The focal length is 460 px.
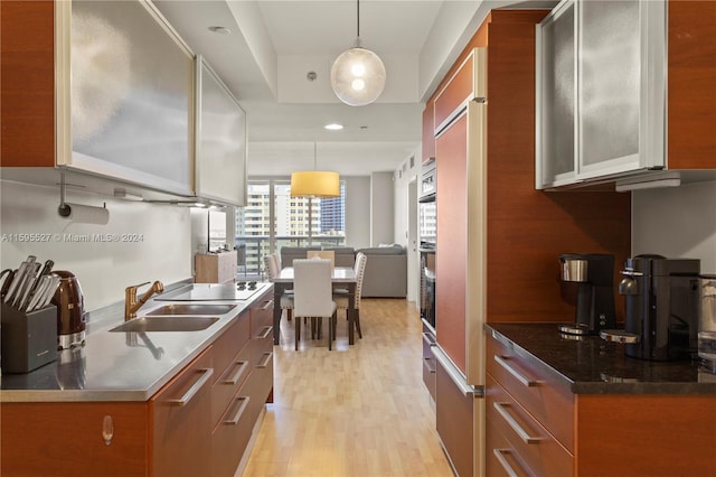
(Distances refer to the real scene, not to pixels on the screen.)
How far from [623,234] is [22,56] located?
7.57 feet

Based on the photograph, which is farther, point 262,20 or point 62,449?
point 262,20

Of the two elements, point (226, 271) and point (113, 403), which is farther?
point (226, 271)

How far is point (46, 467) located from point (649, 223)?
228 cm

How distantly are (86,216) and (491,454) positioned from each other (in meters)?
2.05

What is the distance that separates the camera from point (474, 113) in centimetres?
203

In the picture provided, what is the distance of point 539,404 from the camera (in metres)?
1.45

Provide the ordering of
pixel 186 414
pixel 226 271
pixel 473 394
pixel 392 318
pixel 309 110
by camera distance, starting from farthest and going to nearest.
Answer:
1. pixel 392 318
2. pixel 226 271
3. pixel 309 110
4. pixel 473 394
5. pixel 186 414

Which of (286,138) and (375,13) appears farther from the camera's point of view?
(286,138)

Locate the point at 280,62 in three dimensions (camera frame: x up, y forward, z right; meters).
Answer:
(1.41, 3.70, -0.62)

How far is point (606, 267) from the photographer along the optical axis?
6.05ft

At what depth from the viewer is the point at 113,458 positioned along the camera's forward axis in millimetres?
1192

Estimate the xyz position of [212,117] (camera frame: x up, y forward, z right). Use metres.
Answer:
(0.70, 2.66, -0.84)

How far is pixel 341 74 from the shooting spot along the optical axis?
2520 millimetres

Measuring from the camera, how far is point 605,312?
71.8 inches

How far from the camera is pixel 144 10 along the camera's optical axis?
179cm

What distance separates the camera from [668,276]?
4.73ft

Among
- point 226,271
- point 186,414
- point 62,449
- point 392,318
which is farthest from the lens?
point 392,318

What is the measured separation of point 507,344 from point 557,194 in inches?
29.4

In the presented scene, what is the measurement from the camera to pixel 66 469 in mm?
1179

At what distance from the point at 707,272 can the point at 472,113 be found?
3.53ft

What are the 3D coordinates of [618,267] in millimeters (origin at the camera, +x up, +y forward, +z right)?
(-127, 2059, 1159)

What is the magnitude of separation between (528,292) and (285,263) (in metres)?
6.27
